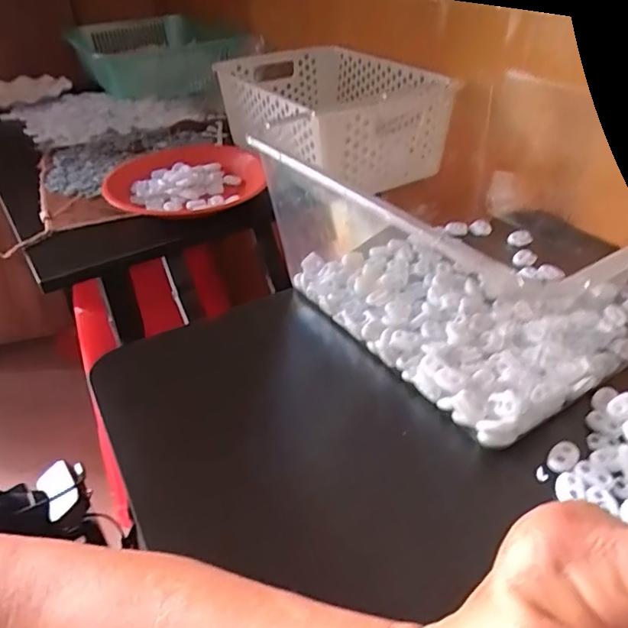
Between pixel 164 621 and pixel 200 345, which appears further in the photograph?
pixel 200 345

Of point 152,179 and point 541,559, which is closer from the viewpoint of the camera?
point 541,559

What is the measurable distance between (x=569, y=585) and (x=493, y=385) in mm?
229

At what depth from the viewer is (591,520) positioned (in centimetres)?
15.4

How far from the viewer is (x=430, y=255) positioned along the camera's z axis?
539 millimetres

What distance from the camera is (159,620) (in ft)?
0.706

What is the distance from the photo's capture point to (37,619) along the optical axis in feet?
0.725

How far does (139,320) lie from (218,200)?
169mm

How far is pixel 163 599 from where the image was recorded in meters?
0.223

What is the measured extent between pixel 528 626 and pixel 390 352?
0.268 metres

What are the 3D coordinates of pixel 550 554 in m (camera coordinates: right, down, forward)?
(0.065, 0.066, 0.151)

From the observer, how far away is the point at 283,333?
0.505m

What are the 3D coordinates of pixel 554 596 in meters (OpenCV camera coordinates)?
(0.064, 0.075, 0.145)

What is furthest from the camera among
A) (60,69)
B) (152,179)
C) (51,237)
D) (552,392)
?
(60,69)

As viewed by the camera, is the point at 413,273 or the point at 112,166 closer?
the point at 413,273

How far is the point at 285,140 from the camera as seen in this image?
1.533 feet

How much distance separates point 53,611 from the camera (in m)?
0.224

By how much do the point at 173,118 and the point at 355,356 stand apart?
745 millimetres

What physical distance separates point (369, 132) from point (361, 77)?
0.892 feet

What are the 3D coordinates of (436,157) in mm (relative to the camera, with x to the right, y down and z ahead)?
(156, -199, 696)

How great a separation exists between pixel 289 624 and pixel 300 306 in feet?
1.047

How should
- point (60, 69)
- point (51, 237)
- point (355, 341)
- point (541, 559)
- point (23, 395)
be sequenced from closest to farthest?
point (541, 559) < point (355, 341) < point (51, 237) < point (60, 69) < point (23, 395)

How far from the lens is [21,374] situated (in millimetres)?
1592
